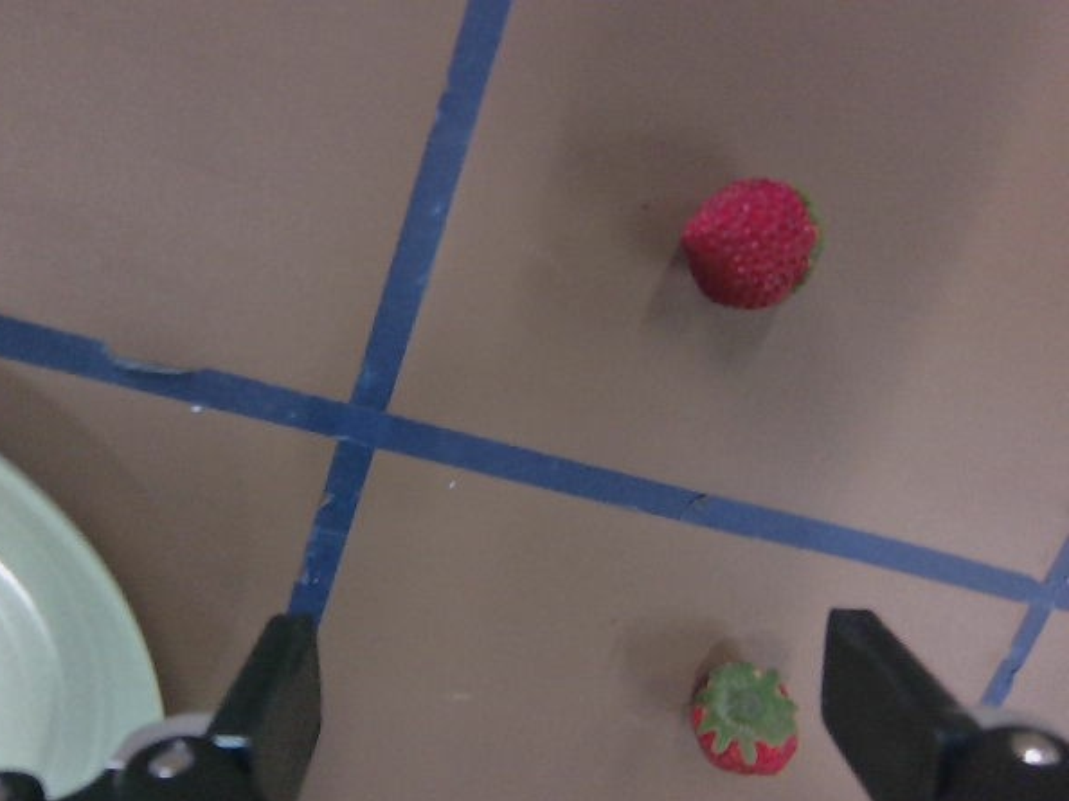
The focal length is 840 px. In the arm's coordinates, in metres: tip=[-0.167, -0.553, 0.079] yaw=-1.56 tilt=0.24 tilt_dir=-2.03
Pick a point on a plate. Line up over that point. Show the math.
Plate: at (35, 670)
Going straight down, the gripper lands at: (495, 488)
Offset right in the image ≈ -0.120 m
Offset up in the image ≈ -0.035 m
Image right, in the arm's axes = (cos(yaw), sin(yaw)) = (cos(-1.56), sin(-1.56)) = (0.011, -1.000)
Image up, in the arm's axes = (-sin(yaw), cos(yaw)) = (1.000, 0.011)
Move = offset right · image right + offset up · image up = -0.120 · (0.011, -1.000) + (-0.035) · (1.000, 0.011) = (-0.036, 0.120) m
New position = tip + move = (-0.167, -0.553) + (-0.036, 0.120) = (-0.203, -0.433) m
Distance to move = √((-0.036)² + 0.120²) = 0.125 m
Lined up to begin with (within 0.02 m)? 0.125 ≥ 0.02, so no
